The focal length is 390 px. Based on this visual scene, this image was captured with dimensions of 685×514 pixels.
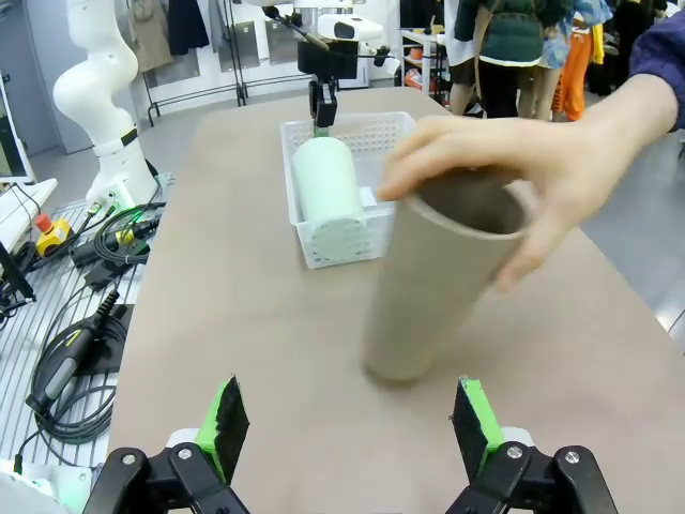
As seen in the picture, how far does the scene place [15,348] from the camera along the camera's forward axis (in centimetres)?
54.5

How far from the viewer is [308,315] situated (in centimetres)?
39.5

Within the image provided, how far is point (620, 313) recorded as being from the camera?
1.186 feet

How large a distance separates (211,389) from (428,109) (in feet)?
2.50

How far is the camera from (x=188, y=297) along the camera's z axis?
0.42m

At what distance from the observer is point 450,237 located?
7.70 inches

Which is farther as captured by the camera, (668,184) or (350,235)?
(668,184)

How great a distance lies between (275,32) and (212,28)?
0.63m

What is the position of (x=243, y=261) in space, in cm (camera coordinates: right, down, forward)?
(-12.4, -1.0, 46.5)

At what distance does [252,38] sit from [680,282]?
3.94 meters

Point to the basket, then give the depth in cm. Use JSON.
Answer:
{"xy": [369, 133], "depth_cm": 61.0}

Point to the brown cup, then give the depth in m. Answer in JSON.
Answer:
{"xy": [444, 283], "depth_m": 0.219}

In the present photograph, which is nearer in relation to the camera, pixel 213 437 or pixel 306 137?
pixel 213 437

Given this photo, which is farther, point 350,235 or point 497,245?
point 350,235

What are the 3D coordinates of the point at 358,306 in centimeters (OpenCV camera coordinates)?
(1.4, 3.8, 39.9)

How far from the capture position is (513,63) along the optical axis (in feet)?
5.02

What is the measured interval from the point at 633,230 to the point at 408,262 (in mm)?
2272

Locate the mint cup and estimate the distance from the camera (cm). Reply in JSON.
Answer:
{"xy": [326, 187], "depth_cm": 43.2}

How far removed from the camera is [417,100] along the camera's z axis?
35.23 inches

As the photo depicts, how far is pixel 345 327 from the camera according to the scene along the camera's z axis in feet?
1.25
